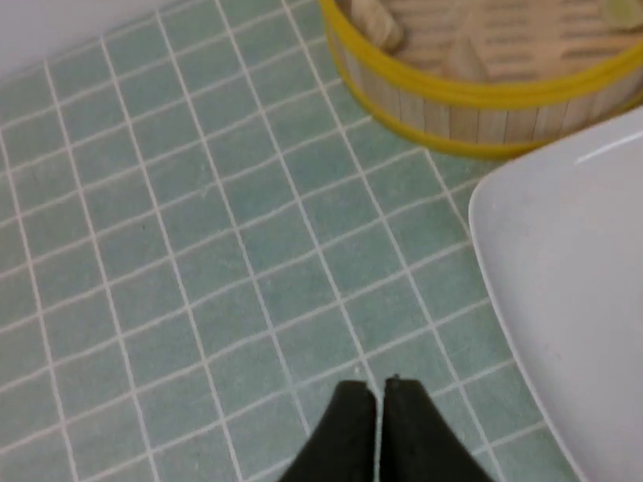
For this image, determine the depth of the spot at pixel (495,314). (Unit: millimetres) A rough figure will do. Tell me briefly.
The spot at pixel (495,314) sits 434 millimeters from the camera.
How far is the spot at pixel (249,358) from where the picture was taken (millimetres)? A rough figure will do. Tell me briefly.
The depth of the spot at pixel (249,358) is 452 millimeters.
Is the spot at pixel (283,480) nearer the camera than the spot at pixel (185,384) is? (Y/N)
Y
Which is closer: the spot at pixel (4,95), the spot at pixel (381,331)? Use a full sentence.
Depth-wise, of the spot at pixel (4,95) and the spot at pixel (381,331), the nearer is the spot at pixel (381,331).
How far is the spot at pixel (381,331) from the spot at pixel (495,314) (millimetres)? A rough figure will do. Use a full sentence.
The Euclidean distance from the spot at pixel (381,331) to the spot at pixel (495,314) measures 72 millimeters.
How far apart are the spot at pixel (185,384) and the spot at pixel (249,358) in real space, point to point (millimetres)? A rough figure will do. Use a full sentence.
The vector from the spot at pixel (185,384) to the spot at pixel (249,358) has a length of 44 millimeters.
